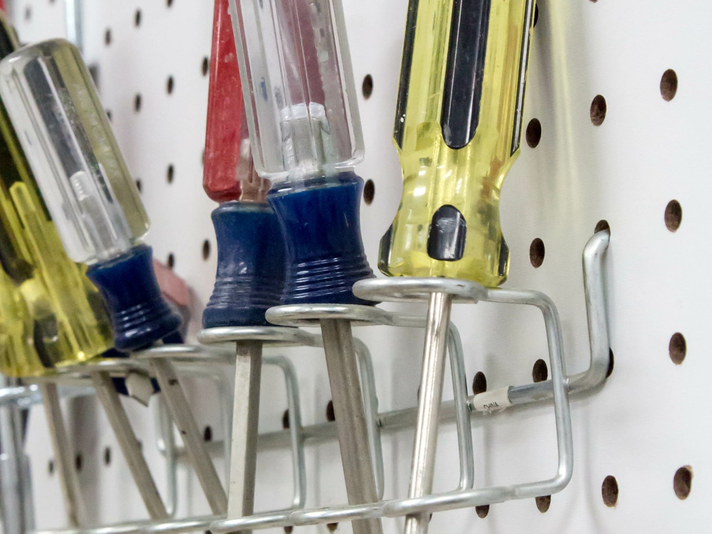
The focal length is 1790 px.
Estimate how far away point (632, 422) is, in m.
0.392
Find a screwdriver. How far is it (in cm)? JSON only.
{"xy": [457, 154], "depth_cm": 38.4}
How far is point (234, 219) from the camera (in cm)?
42.8
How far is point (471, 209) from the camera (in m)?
0.382
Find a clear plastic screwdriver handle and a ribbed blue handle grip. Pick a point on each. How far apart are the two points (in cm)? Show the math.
Clear plastic screwdriver handle: at (288, 28), depth ≈ 40.3 cm
Ribbed blue handle grip: at (321, 240), depth ≈ 39.5 cm
Difference across the image ≈ 4.8 cm
Depth difference = 40.3 − 39.5 = 0.8 cm
Distance = √(difference across the image² + depth difference²) = √(4.8² + 0.8²) = 4.9 cm
